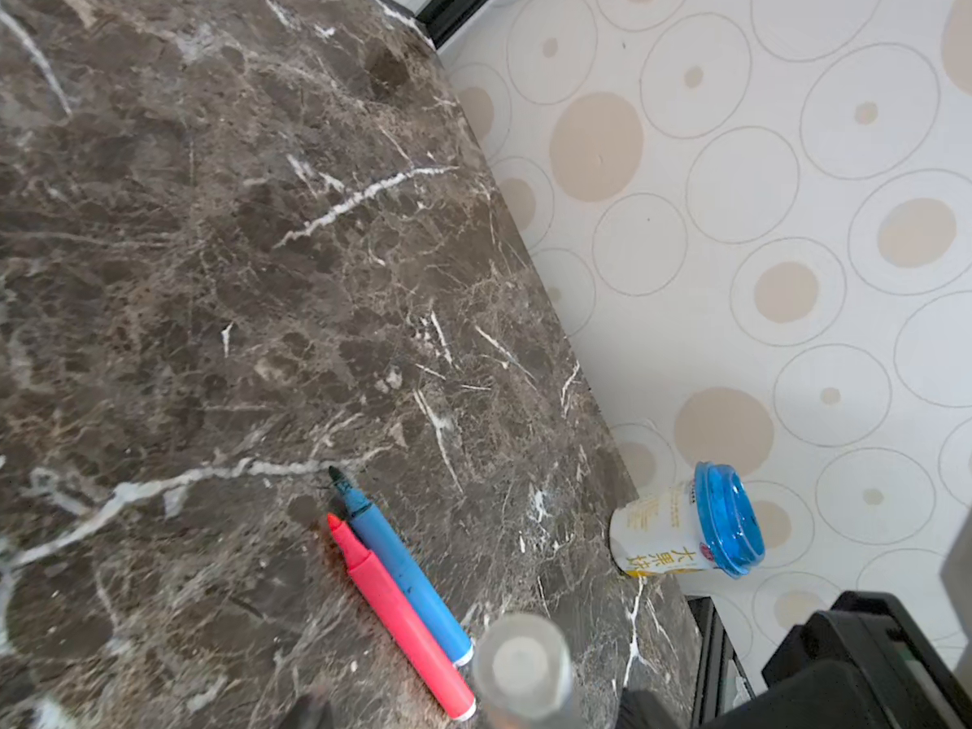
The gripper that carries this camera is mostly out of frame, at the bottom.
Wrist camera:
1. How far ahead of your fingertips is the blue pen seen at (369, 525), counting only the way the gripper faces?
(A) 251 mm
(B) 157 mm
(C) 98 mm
(B) 157 mm
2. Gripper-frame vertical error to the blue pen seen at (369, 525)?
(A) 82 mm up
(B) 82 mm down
(B) 82 mm down
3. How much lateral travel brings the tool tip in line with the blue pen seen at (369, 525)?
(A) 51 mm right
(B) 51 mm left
(B) 51 mm left
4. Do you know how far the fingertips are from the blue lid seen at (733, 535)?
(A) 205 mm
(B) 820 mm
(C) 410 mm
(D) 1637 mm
(C) 410 mm
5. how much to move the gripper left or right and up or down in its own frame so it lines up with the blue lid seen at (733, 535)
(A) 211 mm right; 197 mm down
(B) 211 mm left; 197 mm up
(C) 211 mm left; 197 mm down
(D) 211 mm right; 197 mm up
(A) 211 mm right; 197 mm down
